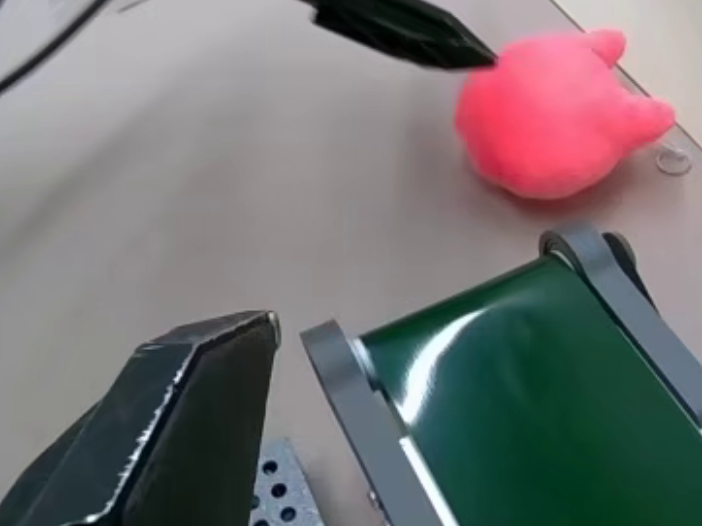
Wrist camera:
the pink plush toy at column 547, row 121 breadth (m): 0.08
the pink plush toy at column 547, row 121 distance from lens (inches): 14
